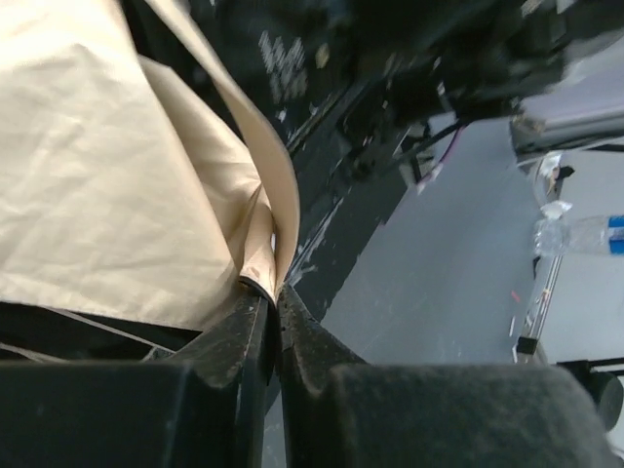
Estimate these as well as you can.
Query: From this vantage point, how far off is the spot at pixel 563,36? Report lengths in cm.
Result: Around 20.1 centimeters.
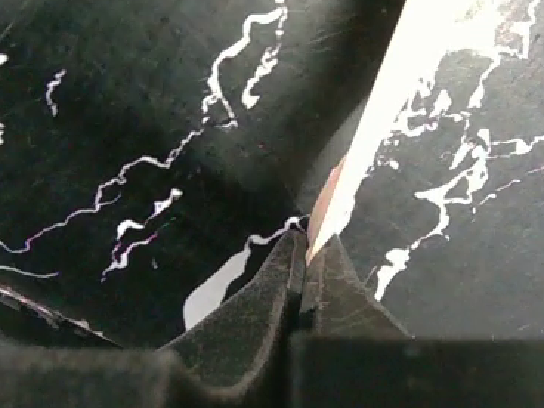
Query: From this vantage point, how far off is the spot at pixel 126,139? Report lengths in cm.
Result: Around 14.0 centimeters.
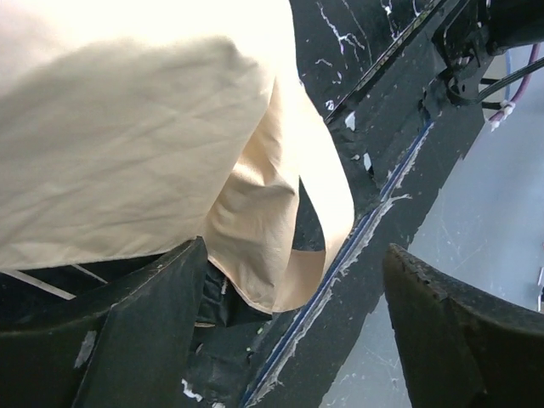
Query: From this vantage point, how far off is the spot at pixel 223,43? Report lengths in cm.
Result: Around 10.0 centimeters.
